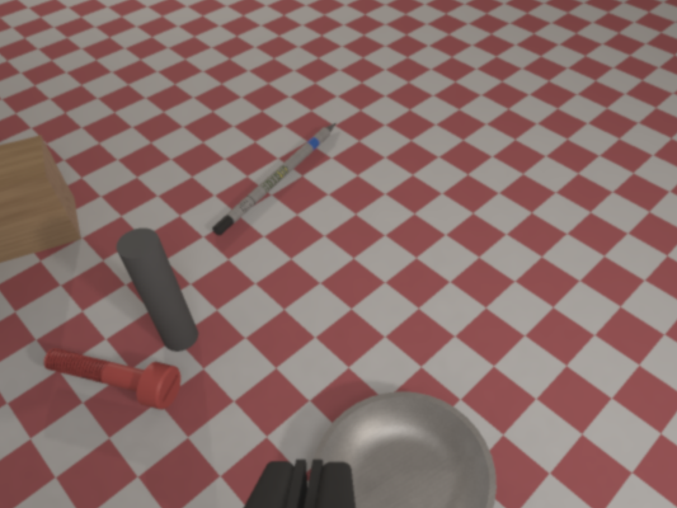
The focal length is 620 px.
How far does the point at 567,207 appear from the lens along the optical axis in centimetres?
40.9

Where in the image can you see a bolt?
(147, 382)

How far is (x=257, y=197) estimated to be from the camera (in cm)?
42.8

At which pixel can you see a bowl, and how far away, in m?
[413,474], 0.292 m

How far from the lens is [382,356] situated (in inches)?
13.47

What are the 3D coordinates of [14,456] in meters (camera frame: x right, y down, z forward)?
(-0.160, 0.100, 0.321)

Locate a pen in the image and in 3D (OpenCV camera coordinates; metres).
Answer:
(271, 180), at (-0.046, -0.051, 0.436)

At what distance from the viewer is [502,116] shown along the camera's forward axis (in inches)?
18.95

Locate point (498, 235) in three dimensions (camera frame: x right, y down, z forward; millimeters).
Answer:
(105, -12, 396)

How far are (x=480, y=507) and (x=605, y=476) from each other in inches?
2.66

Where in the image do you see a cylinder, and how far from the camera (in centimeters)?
(158, 287), 31.4 centimeters

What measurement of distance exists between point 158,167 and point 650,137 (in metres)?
0.372

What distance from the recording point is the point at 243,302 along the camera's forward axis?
1.229 ft

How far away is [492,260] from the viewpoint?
1.254 ft

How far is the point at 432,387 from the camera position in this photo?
32.6 centimetres

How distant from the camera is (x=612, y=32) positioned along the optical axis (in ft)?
1.828
